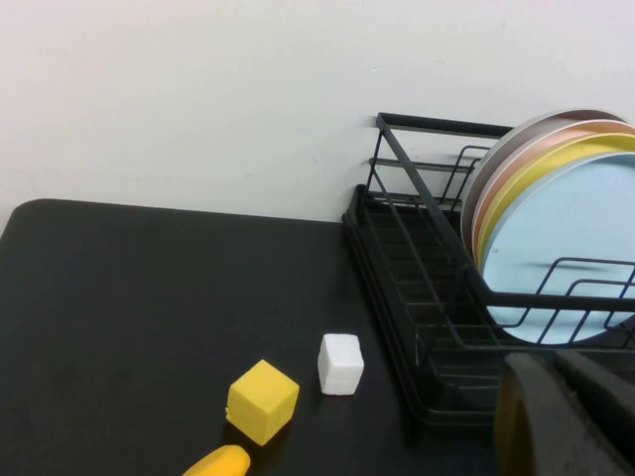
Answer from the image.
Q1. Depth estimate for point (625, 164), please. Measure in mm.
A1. ~541mm

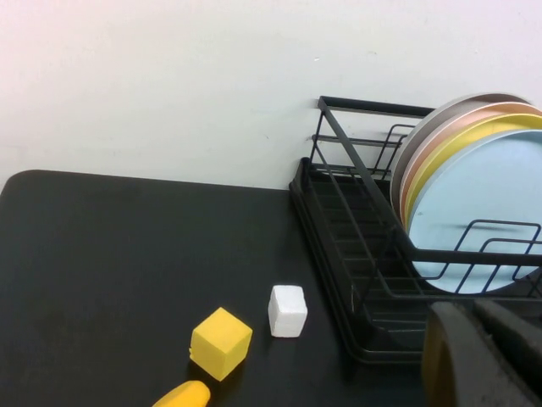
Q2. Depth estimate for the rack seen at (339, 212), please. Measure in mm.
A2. ~691mm

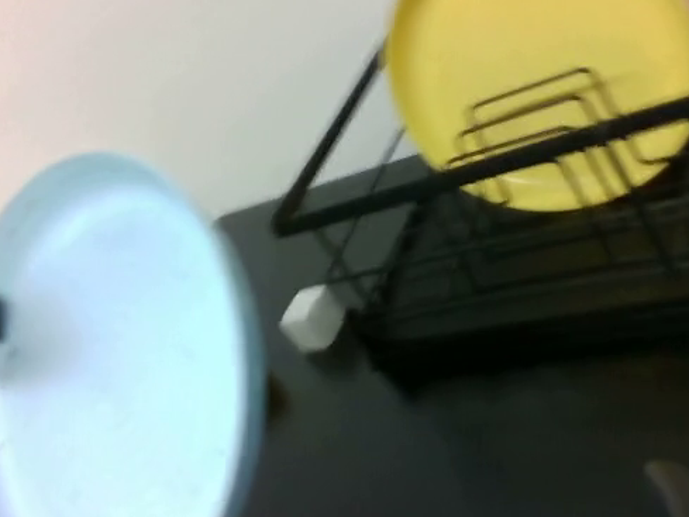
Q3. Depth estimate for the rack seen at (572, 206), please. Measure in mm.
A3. ~569mm

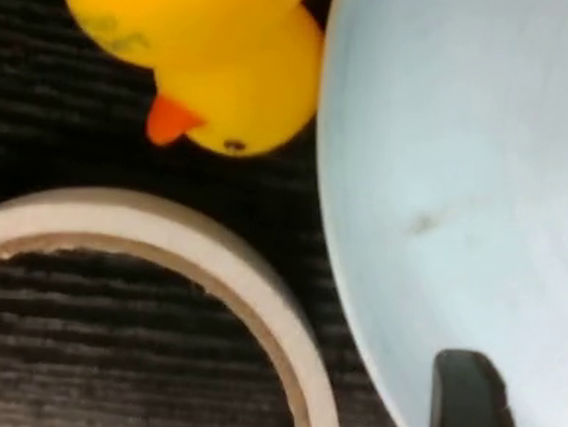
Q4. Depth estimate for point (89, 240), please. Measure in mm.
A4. ~176mm

